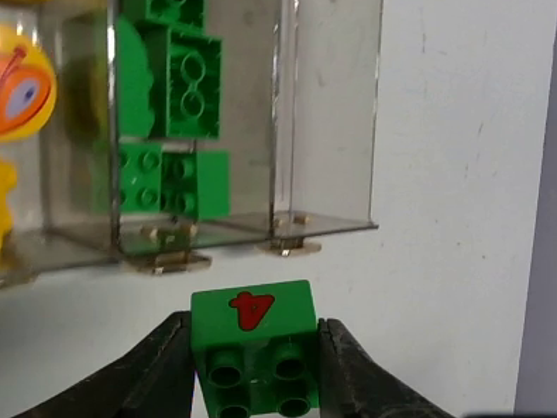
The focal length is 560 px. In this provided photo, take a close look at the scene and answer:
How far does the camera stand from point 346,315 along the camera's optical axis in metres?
0.41

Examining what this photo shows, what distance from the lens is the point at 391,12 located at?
41.0 centimetres

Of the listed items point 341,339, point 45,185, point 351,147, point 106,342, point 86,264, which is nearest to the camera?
point 341,339

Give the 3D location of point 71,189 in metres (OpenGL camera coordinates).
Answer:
(-0.084, 0.007, -0.225)

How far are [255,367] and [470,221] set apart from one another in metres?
0.45

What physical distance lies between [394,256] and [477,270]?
0.524 ft

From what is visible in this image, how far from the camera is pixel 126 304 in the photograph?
0.28 metres

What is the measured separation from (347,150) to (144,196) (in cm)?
12.6

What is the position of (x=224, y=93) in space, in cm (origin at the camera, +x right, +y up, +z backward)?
(-2.6, 5.6, -28.1)

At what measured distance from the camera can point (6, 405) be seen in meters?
0.24

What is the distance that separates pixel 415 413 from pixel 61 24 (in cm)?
20.0

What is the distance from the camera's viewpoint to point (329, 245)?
1.271 ft

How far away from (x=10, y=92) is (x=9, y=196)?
2.09 inches

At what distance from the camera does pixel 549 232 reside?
27.55 inches

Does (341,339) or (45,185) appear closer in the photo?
(341,339)

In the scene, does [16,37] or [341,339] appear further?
[16,37]

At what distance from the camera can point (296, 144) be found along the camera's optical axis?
35.4 centimetres

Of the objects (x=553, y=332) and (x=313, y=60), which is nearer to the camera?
(x=313, y=60)

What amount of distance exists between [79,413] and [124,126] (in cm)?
16.6

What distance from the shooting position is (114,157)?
0.20 meters

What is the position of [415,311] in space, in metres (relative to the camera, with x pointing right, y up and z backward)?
(0.120, -0.090, -0.481)

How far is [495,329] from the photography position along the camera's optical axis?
2.014 feet

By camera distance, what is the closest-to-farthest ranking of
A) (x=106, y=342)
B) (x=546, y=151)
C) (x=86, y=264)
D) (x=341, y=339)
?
(x=341, y=339) → (x=86, y=264) → (x=106, y=342) → (x=546, y=151)
